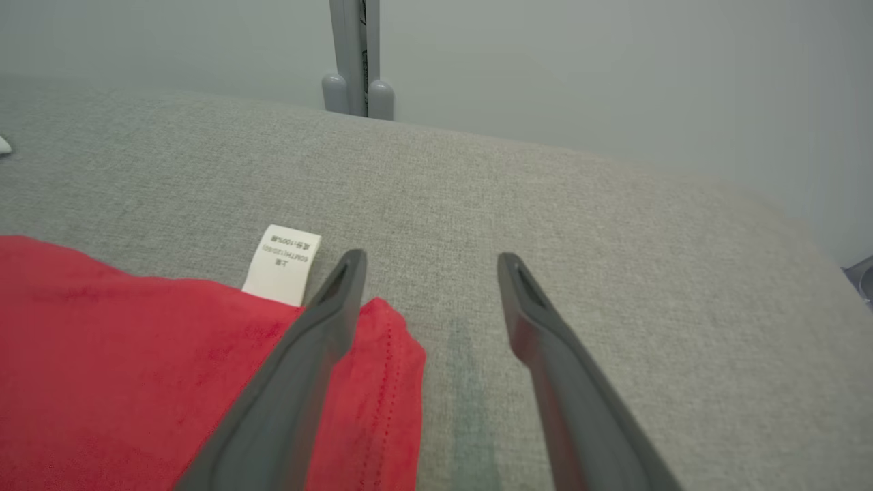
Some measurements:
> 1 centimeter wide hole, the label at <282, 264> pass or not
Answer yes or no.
No
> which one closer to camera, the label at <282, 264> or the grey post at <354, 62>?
The label
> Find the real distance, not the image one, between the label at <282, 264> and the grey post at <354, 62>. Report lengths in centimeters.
Around 43.6 centimeters
